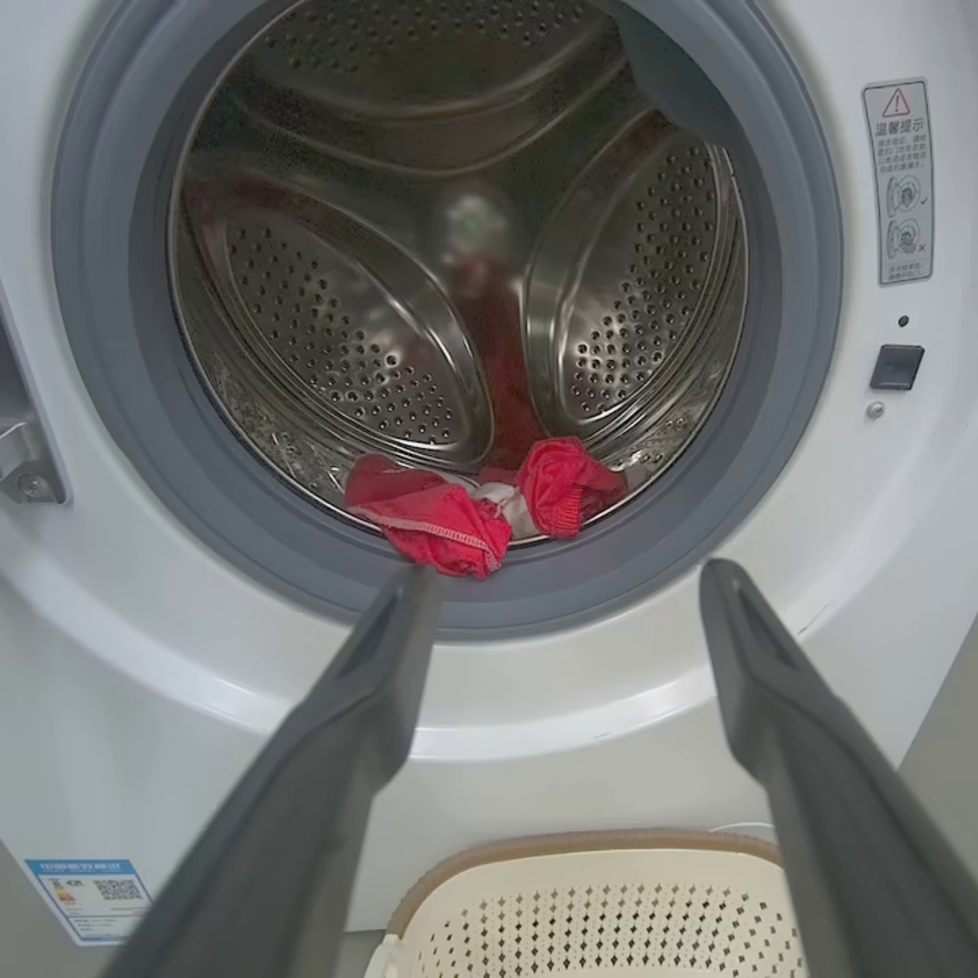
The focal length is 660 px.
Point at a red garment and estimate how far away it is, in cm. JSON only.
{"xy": [569, 486], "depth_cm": 41.8}
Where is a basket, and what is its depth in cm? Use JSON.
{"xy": [611, 905], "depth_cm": 48.5}
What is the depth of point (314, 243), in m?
0.60
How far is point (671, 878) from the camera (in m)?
0.47
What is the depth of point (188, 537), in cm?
32.7
